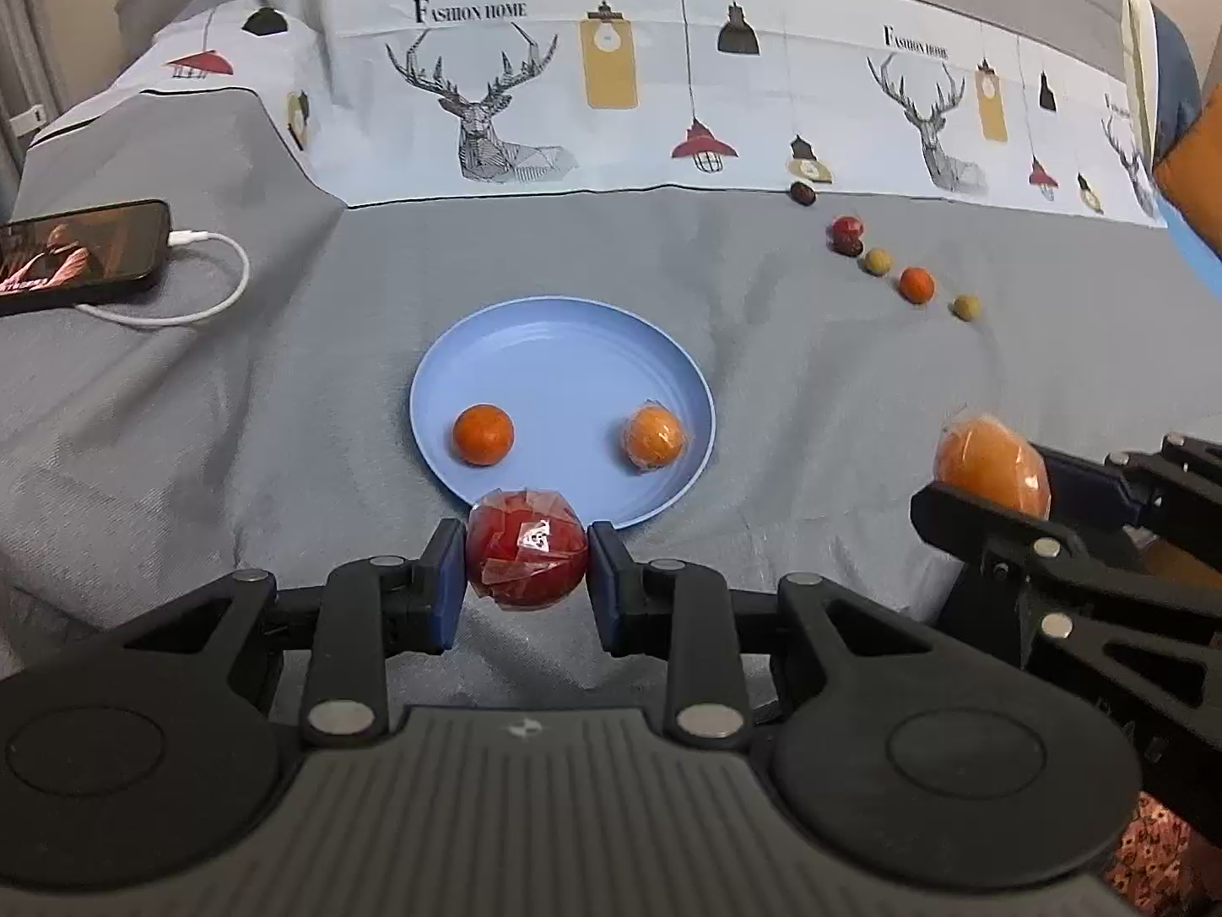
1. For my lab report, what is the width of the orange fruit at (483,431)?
Just about 3.8cm.
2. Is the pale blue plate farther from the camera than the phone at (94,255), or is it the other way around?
The farther one is the pale blue plate.
